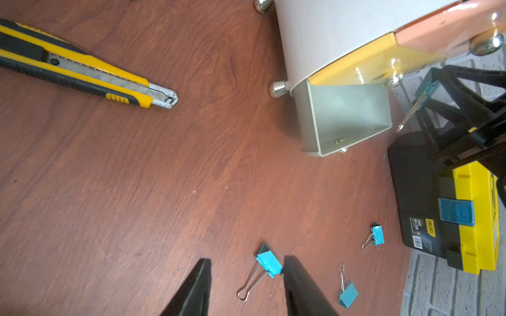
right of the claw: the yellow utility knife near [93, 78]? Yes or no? no
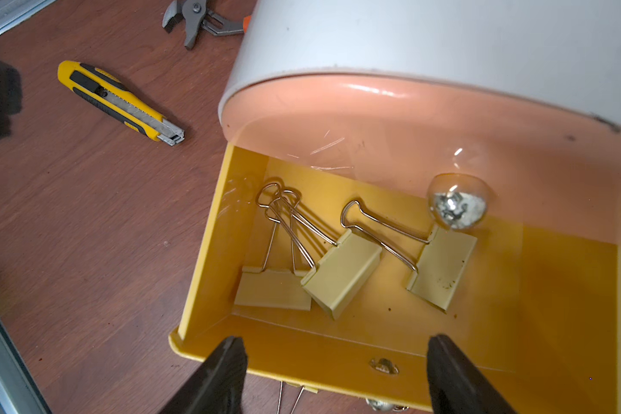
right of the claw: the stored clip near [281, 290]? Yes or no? no
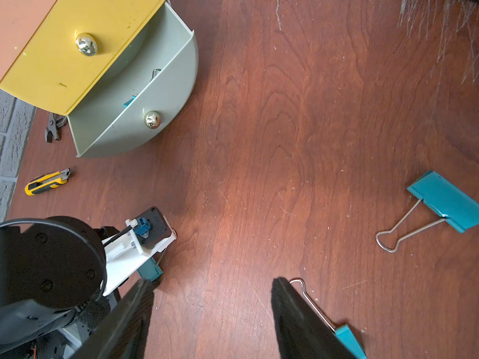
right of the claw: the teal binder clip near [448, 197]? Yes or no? yes
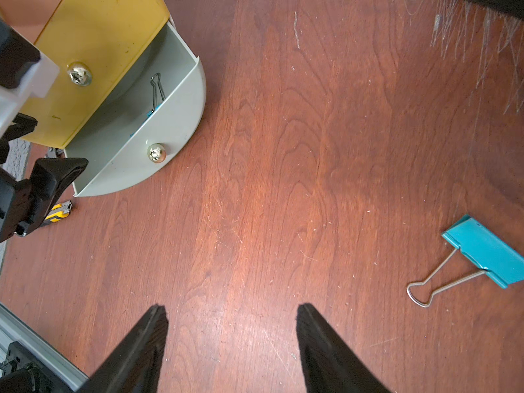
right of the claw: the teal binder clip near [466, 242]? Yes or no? yes
